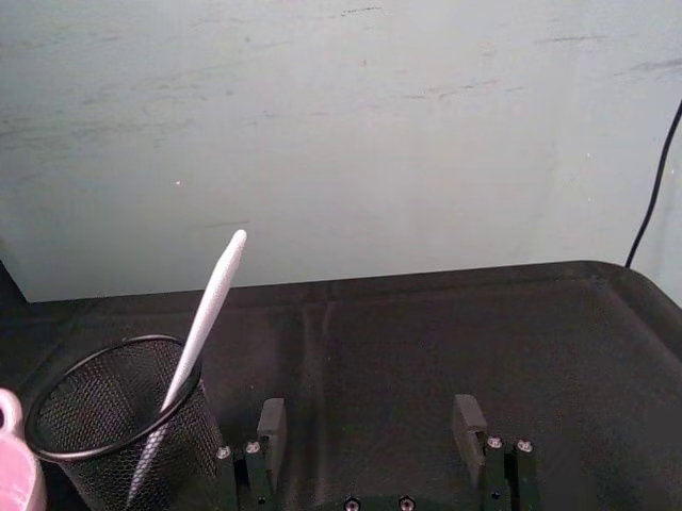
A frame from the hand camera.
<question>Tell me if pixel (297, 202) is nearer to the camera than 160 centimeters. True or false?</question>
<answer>true</answer>
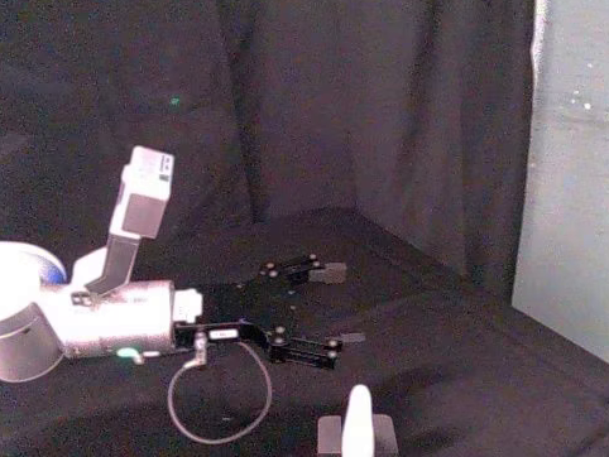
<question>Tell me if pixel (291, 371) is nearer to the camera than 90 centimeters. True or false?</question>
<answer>true</answer>
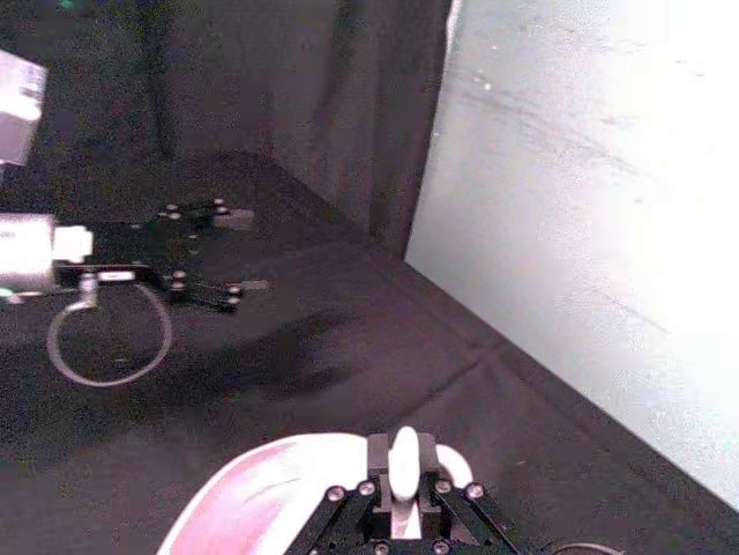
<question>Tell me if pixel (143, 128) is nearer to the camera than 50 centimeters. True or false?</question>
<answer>false</answer>
